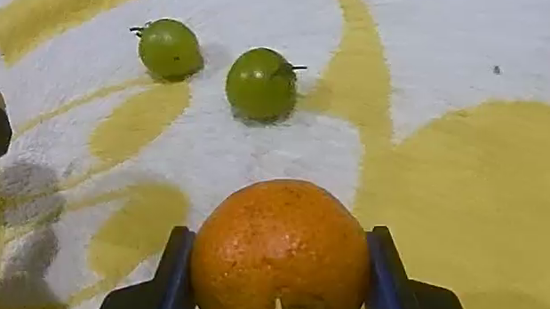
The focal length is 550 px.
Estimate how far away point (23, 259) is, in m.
0.209
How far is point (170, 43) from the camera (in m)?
0.256
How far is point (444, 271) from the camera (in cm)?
16.7
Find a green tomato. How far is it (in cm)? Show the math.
Location: (171, 51)
Edges: (158, 19), (178, 79)
Span in the image = sqrt((178 - 158)^2 + (79 - 19)^2) = 63 px
True span ≈ 3.1 cm
Distance = focal length * true span / span in the image = 550 * 3.1 / 63 = 27.1 cm
